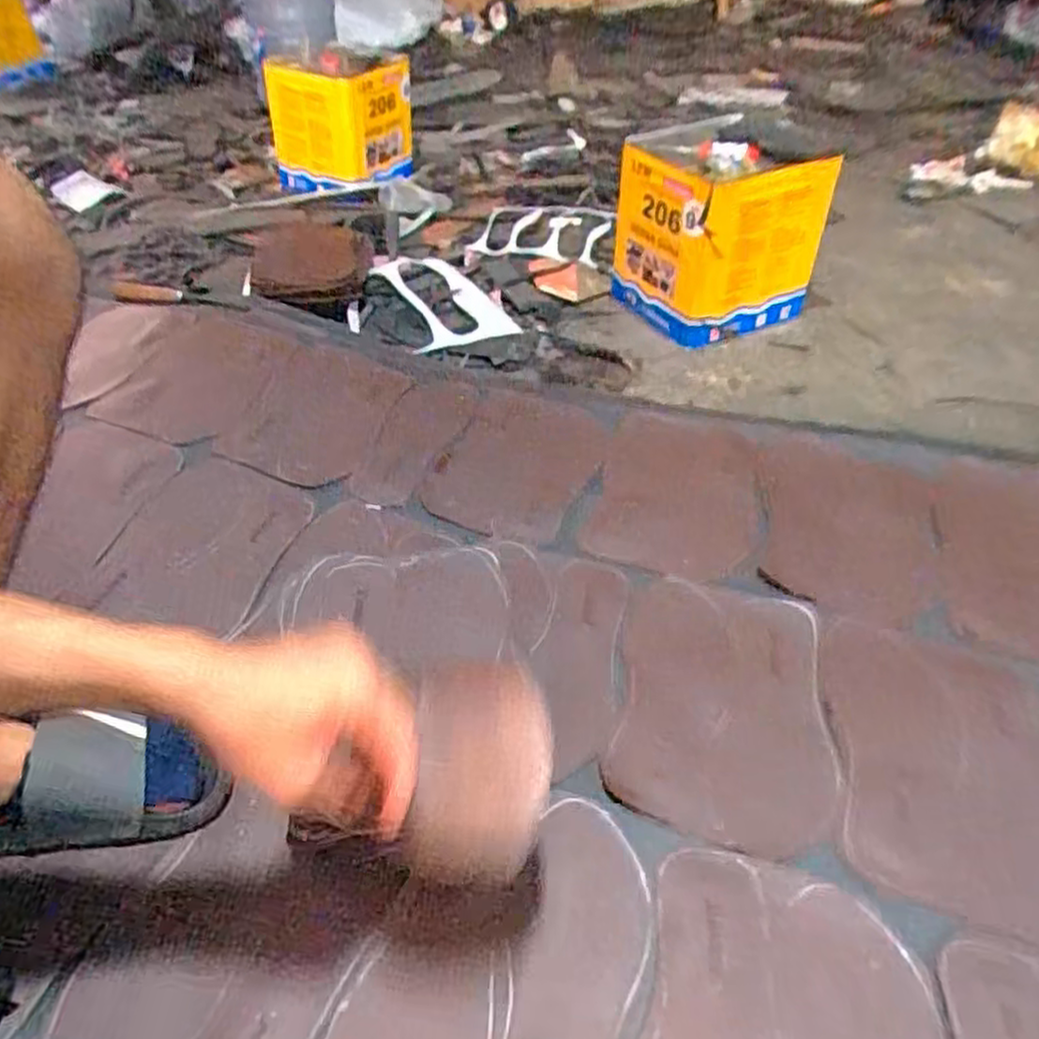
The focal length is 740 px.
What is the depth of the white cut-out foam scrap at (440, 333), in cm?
129.3
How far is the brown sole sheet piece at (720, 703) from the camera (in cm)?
61.8
